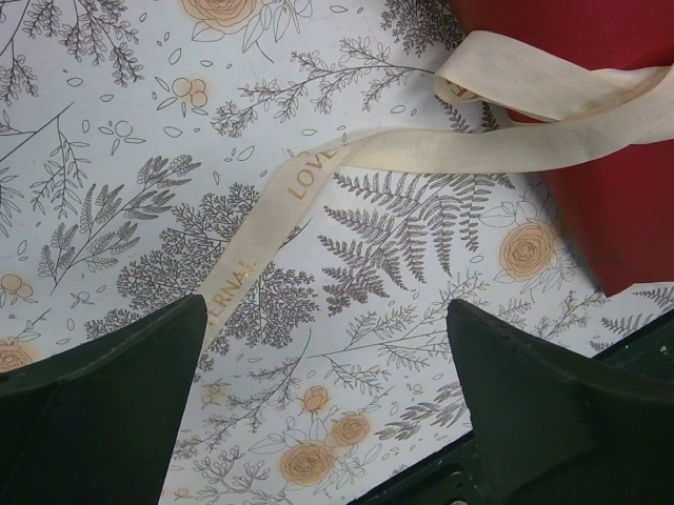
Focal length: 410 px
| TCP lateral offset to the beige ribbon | 12.0 centimeters to the right |
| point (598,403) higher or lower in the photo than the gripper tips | lower |
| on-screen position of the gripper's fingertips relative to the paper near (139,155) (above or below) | below |
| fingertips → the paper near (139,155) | 13.7 centimeters |
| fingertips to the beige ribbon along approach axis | 8.4 centimeters |
